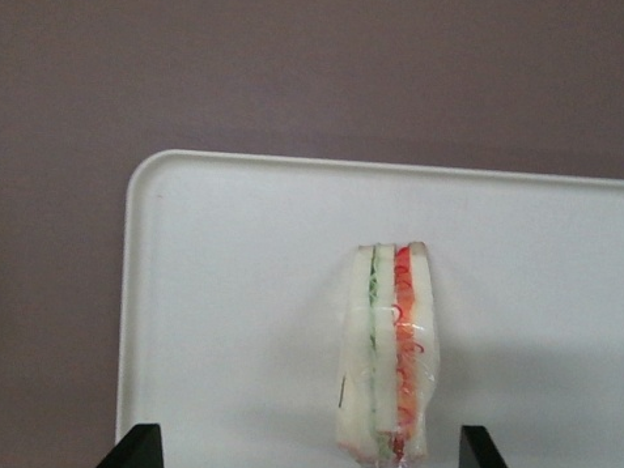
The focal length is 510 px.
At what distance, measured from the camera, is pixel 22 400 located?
0.382 metres

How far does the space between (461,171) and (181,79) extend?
0.677 feet

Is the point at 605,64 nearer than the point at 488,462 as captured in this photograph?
No

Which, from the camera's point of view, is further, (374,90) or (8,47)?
(8,47)

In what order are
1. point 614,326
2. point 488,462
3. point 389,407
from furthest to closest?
point 614,326
point 389,407
point 488,462

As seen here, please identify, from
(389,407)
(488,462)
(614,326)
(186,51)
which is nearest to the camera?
(488,462)

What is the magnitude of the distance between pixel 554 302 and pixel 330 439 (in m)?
0.184

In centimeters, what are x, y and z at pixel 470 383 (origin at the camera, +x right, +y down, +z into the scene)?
(11.1, 10.5, 34.1)

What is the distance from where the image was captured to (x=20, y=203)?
0.386 metres

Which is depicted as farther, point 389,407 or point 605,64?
point 605,64

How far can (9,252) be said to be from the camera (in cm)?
38.6

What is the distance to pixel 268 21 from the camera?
0.367 meters

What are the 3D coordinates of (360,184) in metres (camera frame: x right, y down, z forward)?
(0.034, -0.034, 0.354)

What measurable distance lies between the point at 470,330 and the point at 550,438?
0.313 ft

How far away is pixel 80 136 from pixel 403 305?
259 millimetres

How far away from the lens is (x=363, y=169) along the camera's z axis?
0.355m

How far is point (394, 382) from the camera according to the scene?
0.882 ft

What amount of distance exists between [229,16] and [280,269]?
181 mm

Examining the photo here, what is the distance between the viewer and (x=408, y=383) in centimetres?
26.8

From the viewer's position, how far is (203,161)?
1.205 ft

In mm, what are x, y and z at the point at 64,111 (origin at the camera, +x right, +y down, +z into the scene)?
(-176, -87, 383)

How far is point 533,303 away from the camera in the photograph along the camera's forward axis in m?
0.338

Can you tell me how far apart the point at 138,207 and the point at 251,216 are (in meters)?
0.081
